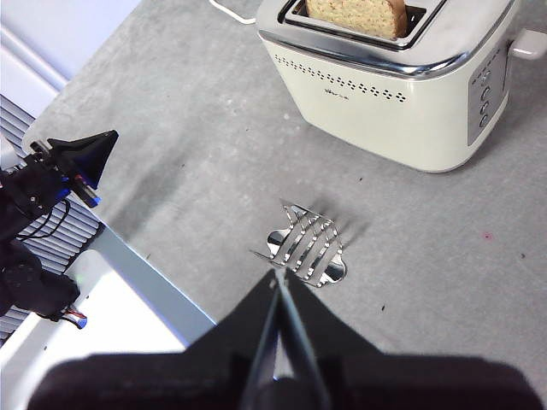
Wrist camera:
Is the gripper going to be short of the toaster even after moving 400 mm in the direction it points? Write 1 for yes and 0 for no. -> 0
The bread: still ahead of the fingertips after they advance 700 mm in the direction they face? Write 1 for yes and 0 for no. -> 0
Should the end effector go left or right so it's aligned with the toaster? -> right
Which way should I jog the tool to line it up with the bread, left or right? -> right
